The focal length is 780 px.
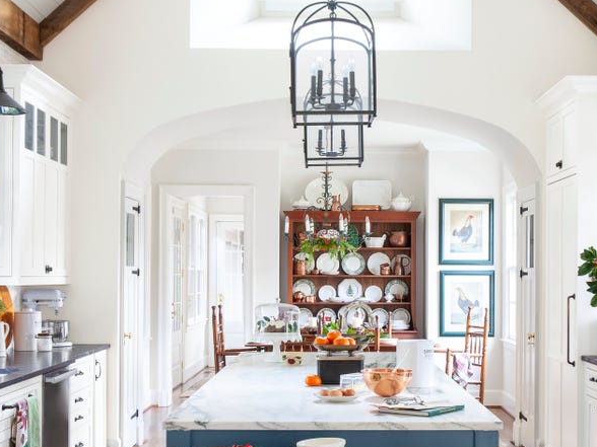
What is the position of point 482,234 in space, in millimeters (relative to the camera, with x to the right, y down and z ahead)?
(2048, 124, 8536)

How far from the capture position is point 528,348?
6126 millimetres

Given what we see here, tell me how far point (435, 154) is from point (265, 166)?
1.94 meters

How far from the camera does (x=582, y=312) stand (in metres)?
5.07

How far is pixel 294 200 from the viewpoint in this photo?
31.5 feet

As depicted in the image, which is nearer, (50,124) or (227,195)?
(50,124)

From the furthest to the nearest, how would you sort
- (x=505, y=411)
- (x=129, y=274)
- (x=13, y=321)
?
(x=505, y=411), (x=129, y=274), (x=13, y=321)

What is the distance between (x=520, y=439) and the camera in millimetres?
6379

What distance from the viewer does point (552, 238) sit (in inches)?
221

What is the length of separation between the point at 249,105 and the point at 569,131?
241 cm

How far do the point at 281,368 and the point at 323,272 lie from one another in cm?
518

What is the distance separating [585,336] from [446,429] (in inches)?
108

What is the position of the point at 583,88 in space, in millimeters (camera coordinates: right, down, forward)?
(1899, -900, 5128)

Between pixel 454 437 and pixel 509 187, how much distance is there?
585 cm

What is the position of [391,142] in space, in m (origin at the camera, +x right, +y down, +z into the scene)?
(1.08, -0.94, 9.04)

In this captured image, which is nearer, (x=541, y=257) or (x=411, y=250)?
(x=541, y=257)

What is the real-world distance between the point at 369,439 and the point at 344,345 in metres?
1.03

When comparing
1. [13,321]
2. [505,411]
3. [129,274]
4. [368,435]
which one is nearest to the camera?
[368,435]

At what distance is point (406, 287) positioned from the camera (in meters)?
9.32

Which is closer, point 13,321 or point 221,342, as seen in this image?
point 13,321

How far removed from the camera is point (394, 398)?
305cm

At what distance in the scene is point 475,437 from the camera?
2730mm

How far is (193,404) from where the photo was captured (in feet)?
10.0
